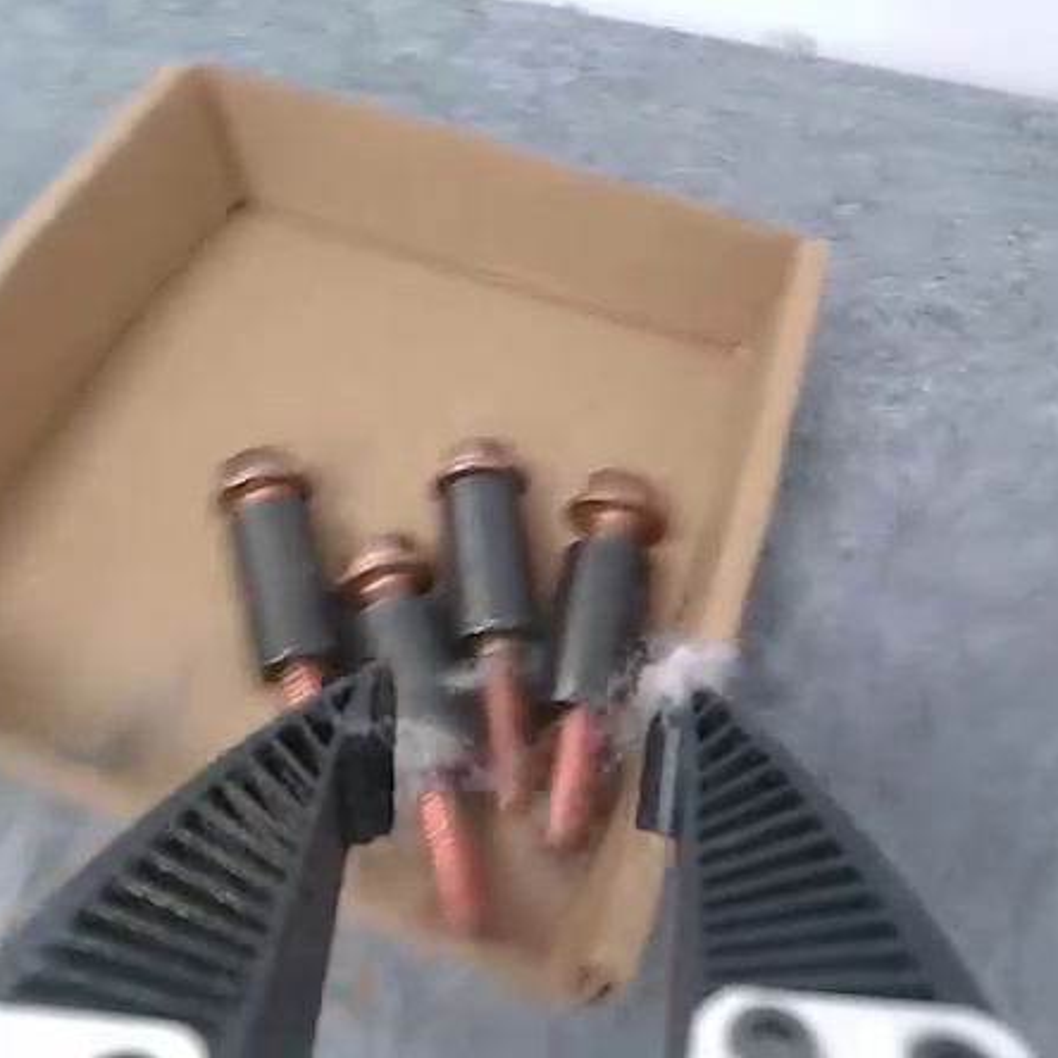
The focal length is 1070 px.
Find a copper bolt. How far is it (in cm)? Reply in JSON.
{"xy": [503, 651], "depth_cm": 19.8}
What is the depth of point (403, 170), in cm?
24.6
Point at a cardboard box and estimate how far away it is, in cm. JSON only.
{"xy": [327, 277], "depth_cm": 26.0}
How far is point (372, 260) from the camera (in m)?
0.263
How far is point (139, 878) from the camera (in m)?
0.089
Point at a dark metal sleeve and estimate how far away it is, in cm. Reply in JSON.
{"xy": [291, 615], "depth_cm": 19.7}
